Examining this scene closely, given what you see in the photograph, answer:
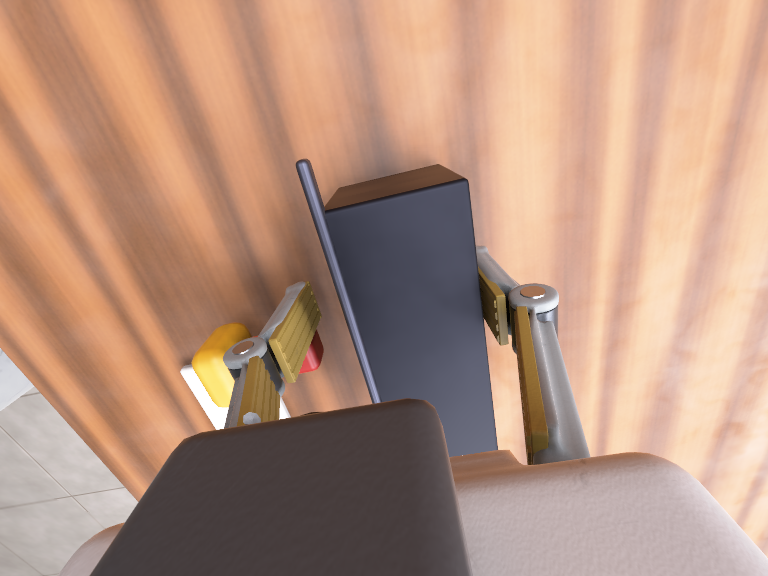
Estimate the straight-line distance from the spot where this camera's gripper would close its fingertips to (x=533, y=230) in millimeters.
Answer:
101

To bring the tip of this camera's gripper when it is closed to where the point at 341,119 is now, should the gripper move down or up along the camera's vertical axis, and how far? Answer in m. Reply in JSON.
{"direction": "up", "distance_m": 0.093}

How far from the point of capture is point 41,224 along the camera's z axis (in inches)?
7.63

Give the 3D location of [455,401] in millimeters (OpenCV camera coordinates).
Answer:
(37, 59, 171)

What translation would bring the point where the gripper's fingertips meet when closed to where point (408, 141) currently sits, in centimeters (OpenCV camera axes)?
(1.1, -8.4, 0.4)

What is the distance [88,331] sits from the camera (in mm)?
226

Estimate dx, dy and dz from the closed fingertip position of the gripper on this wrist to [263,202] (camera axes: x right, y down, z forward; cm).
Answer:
(-7.2, -5.4, 1.7)

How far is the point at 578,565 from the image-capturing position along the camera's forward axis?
3.6 centimetres

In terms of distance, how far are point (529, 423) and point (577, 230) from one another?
165 millimetres

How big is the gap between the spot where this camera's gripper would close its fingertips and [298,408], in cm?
14.4

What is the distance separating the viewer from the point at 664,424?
0.888ft

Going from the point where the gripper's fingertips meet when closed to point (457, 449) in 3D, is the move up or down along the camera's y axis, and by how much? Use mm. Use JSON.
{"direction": "down", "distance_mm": 88}

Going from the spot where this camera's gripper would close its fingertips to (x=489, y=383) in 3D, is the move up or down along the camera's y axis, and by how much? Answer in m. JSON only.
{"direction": "down", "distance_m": 0.044}

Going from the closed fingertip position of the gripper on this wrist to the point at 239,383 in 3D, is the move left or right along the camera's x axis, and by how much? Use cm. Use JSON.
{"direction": "left", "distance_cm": 5.2}

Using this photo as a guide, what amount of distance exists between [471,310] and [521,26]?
0.137 m

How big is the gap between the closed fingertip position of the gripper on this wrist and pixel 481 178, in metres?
0.086

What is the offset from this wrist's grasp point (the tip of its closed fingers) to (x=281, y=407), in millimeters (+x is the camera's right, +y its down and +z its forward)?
(-80, 87, 76)

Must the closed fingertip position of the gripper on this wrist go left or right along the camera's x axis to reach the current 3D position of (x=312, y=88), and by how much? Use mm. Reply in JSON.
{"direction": "left", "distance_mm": 38}

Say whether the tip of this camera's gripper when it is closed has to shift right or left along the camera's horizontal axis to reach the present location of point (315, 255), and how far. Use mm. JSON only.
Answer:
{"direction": "left", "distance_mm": 45}

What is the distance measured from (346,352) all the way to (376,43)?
184 mm
